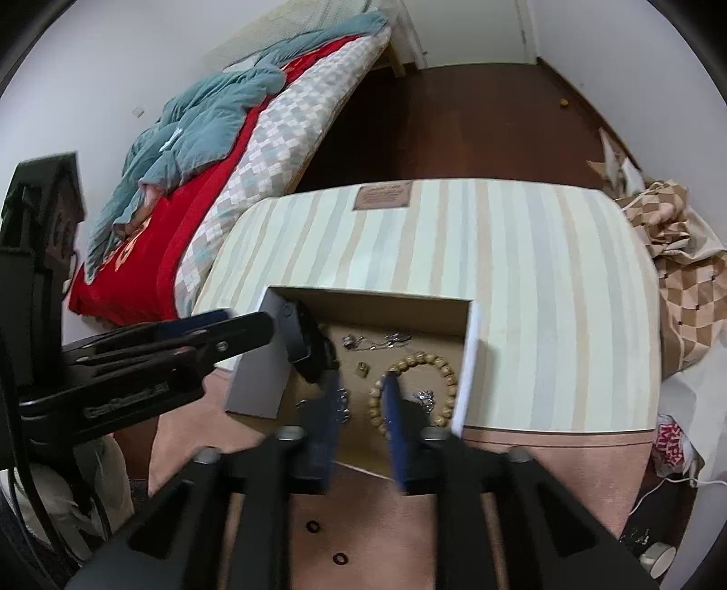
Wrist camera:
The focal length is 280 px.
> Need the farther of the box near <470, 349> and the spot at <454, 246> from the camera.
That would be the spot at <454, 246>.
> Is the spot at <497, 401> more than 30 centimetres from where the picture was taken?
no
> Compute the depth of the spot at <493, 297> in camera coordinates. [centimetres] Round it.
Somewhere near 24 centimetres.
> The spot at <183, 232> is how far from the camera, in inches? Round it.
Looks like 17 inches.
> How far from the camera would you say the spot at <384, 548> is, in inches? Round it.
Its depth is about 7 inches.
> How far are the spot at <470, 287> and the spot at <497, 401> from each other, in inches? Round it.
Approximately 4 inches.
